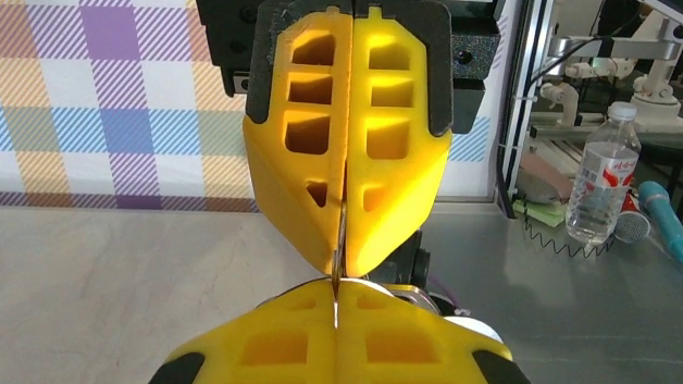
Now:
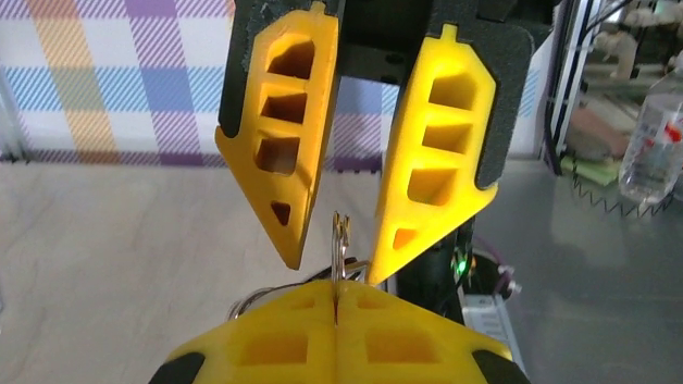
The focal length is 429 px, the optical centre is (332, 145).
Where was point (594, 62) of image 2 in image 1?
[541, 110]
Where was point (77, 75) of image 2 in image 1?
[32, 115]
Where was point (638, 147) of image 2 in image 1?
[581, 191]
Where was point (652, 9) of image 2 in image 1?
[589, 63]
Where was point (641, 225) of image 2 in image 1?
[587, 266]
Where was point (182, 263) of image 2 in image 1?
[134, 312]
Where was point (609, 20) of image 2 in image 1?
[550, 73]
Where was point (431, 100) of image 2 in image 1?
moved
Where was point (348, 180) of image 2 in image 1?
hidden
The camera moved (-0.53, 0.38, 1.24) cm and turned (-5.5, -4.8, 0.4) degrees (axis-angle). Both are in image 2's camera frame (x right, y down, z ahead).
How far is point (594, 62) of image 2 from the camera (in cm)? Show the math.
Match in image 1: (541, 110)
Lens distortion: small
Corrected for the turn = (541, 110) rotated by (5.5, 4.8, -0.4) degrees = (590, 64)
Shift in x = 590 - 594 = -4 px, too small to triangulate
Estimated depth ≈ 113.9 cm
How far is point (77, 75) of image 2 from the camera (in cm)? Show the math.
Match in image 1: (32, 115)
Lens distortion: small
Corrected for the turn = (32, 115) rotated by (5.5, 4.8, -0.4) degrees = (80, 78)
Shift in x = 80 - 77 = 3 px, too small to triangulate
Estimated depth ≈ 79.4 cm
